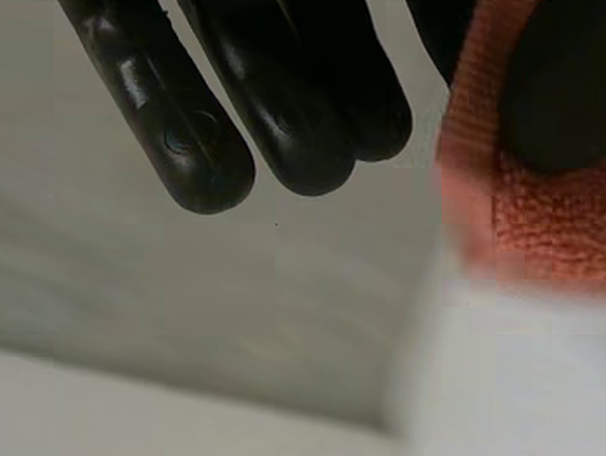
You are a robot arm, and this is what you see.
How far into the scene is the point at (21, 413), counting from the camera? 53.6 cm
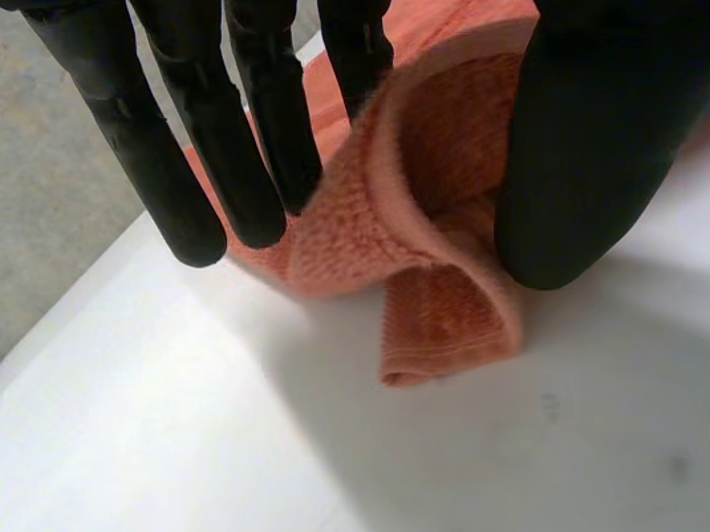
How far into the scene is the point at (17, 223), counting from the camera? 54.7 cm
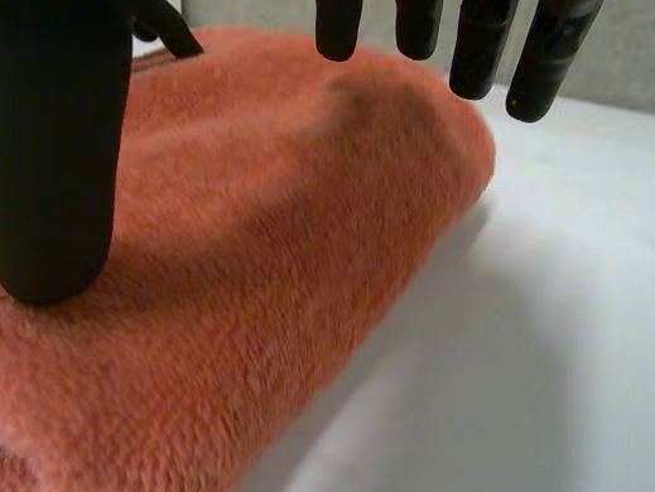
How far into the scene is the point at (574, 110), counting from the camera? 50.0 cm
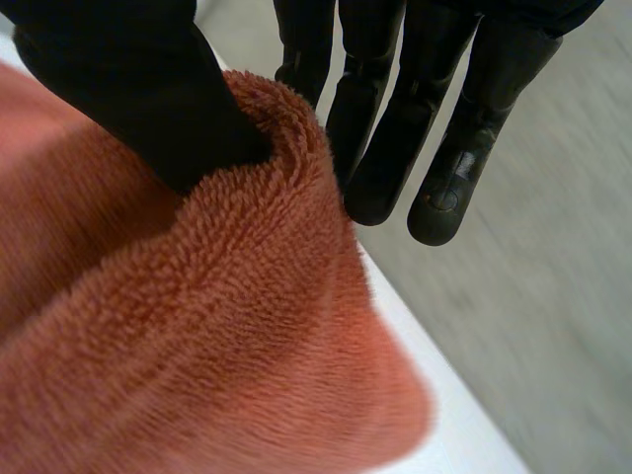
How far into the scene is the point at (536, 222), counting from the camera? 51.7 cm
